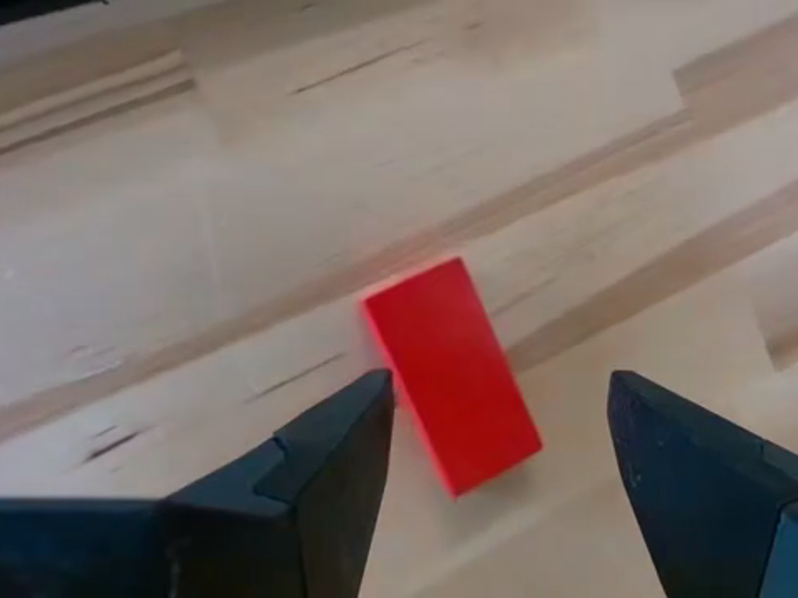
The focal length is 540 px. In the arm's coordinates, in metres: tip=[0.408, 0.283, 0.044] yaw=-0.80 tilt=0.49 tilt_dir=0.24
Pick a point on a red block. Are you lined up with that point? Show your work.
Red block: at (459, 392)
Spot straight below the gripper: (461, 384)
Error right in the picture ≈ -0.001 m
Error up in the picture ≈ -0.002 m
Picture right, in the arm's axes = (cos(yaw), sin(yaw)) = (cos(-0.80), sin(-0.80)) = (0.697, -0.717)
Picture up, in the arm's axes = (-sin(yaw), cos(yaw)) = (0.717, 0.697)
Move = error right × picture right + error up × picture up = -0.001 × (0.697, -0.717) + (-0.002) × (0.717, 0.697) = (-0.002, -0.001) m
New position = tip + move = (0.408, 0.283) + (-0.002, -0.001) = (0.406, 0.282) m
Length of the move = √((-0.002)² + (-0.001)²) = 0.002 m
Lined up (within 0.02 m)? 0.002 < 0.02, so yes
